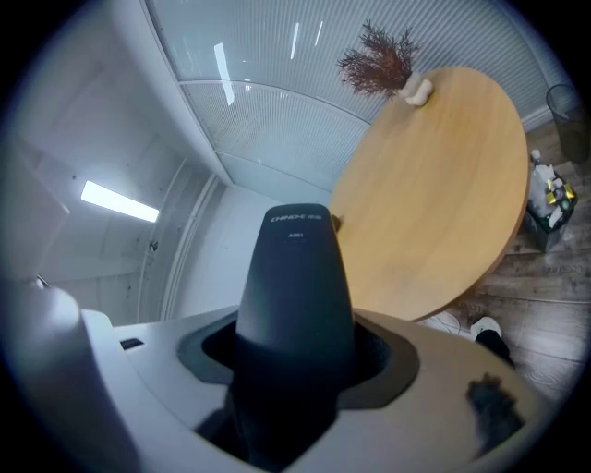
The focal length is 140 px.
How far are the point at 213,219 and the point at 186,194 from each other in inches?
32.95

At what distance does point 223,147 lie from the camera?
157.9 centimetres

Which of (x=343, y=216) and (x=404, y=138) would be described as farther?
(x=343, y=216)

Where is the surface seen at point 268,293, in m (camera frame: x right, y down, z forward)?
(-0.017, 0.032, 0.075)

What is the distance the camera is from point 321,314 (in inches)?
2.69

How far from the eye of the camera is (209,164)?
220.5cm

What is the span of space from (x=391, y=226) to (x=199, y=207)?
121.97 inches

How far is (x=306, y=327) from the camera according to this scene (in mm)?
66

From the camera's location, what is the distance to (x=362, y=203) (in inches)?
18.87

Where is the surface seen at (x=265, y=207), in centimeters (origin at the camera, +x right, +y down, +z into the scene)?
(-68.2, -60.7, 288.8)

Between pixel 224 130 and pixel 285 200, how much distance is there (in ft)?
5.48

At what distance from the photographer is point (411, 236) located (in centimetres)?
20.9

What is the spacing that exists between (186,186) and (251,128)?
2353mm

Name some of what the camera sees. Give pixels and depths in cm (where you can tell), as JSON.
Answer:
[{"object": "telephone", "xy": [295, 297], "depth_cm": 7.3}, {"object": "table", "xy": [434, 186]}]

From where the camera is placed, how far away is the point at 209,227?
283.9cm

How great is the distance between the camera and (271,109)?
2.903ft

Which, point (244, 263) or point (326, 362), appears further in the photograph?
point (244, 263)

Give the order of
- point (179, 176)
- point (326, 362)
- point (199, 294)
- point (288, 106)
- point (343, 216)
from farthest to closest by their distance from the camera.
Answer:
point (199, 294) → point (179, 176) → point (288, 106) → point (343, 216) → point (326, 362)
